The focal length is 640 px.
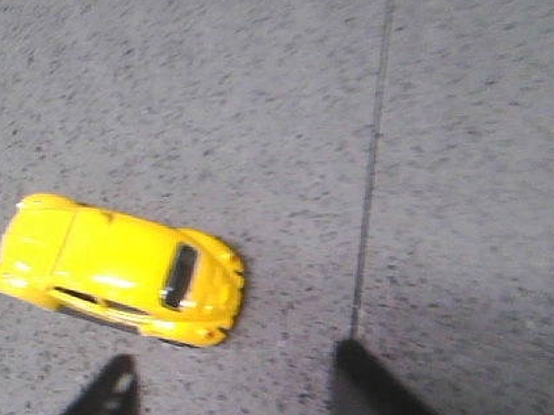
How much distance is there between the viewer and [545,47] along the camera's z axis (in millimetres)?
316

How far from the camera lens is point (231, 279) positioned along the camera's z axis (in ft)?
0.870

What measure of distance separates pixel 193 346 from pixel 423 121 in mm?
145

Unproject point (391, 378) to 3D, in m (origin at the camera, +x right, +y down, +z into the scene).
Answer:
(0.017, 0.026, 0.098)

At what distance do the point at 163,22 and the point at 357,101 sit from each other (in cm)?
10.9

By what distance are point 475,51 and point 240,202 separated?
13.3 cm

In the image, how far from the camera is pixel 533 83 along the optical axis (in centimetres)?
30.9

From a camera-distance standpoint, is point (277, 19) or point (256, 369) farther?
point (277, 19)

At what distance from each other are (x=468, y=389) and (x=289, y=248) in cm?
9.0

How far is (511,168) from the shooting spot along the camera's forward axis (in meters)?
0.293

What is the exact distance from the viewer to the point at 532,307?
0.269 meters

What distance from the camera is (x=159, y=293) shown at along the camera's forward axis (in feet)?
0.797

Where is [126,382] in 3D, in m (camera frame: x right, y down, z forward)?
(-0.023, 0.027, 0.098)

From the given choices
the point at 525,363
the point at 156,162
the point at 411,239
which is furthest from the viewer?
the point at 156,162

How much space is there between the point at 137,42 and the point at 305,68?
87mm

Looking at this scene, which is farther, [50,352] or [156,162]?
[156,162]

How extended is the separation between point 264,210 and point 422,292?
0.076 m

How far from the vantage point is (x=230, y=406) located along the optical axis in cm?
25.9

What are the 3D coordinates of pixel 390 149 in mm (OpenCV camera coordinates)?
(51, -26, 299)

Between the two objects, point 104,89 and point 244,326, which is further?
point 104,89

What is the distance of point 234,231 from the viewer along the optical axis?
0.943ft

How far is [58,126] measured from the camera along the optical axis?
1.024ft

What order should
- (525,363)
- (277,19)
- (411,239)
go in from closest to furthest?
(525,363) < (411,239) < (277,19)
